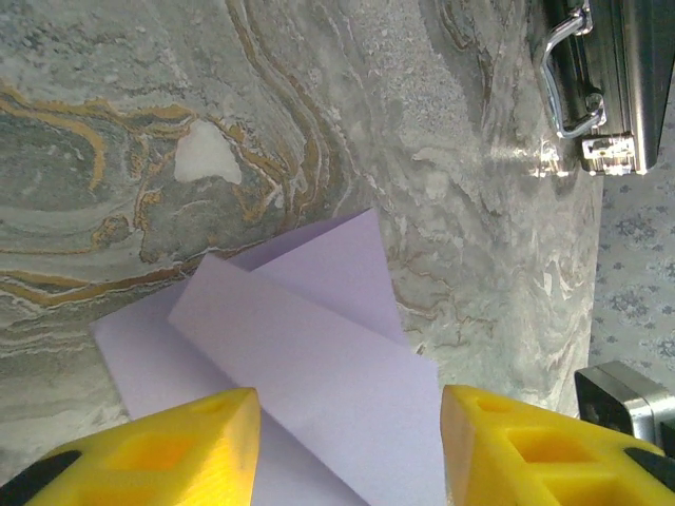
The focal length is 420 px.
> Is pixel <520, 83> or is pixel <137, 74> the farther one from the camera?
pixel <520, 83>
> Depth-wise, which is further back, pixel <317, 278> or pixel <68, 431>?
pixel <317, 278>
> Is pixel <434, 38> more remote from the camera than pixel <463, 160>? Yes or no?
no
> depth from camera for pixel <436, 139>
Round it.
21 cm
